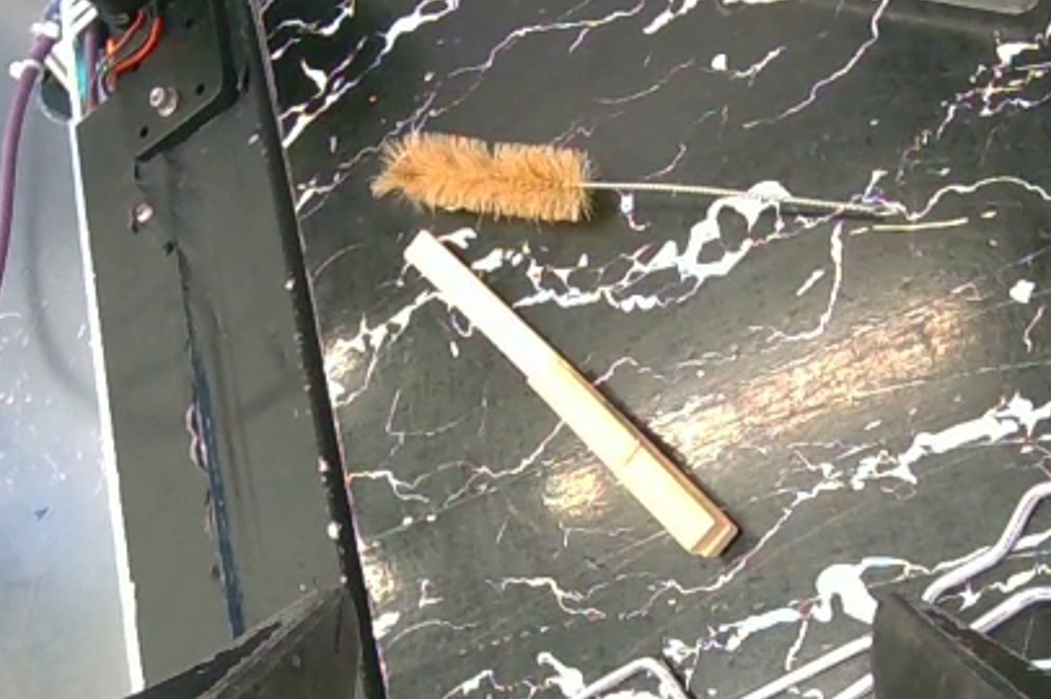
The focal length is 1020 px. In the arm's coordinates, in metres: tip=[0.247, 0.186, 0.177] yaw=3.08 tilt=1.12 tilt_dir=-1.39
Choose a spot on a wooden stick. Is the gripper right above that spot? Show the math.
Wooden stick: at (679, 506)
Spot straight below the gripper: (876, 649)
Gap right in the image ≈ -0.055 m
Gap up in the image ≈ 0.045 m
Image right, in the arm's axes = (cos(yaw), sin(yaw)) = (cos(3.08), sin(3.08)) = (-0.998, 0.062)
Image up, in the arm's axes = (-sin(yaw), cos(yaw)) = (-0.062, -0.998)
Move = gap right * image right + gap up * image up = -0.055 * (-0.998, 0.062) + 0.045 * (-0.062, -0.998) = (0.052, -0.048) m
Target = tip + move = (0.247, 0.186) + (0.052, -0.048) = (0.299, 0.138) m
Distance to move = sqrt(0.052^2 + (-0.048)^2) = 0.071 m
Lined up (within 0.02 m)? 0.071 >= 0.02, so no
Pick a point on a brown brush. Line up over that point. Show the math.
Brown brush: at (449, 174)
Spot straight below the gripper: (876, 649)
Gap right in the image ≈ -0.144 m
Gap up in the image ≈ 0.176 m
Image right, in the arm's axes = (cos(yaw), sin(yaw)) = (cos(3.08), sin(3.08)) = (-0.998, 0.062)
Image up, in the arm's axes = (-sin(yaw), cos(yaw)) = (-0.062, -0.998)
Move = gap right * image right + gap up * image up = -0.144 * (-0.998, 0.062) + 0.176 * (-0.062, -0.998) = (0.133, -0.185) m
Target = tip + move = (0.247, 0.186) + (0.133, -0.185) = (0.380, 0.001) m
Distance to move = sqrt(0.133^2 + (-0.185)^2) = 0.228 m
Lined up to begin with (within 0.02 m)? 0.228 >= 0.02, so no
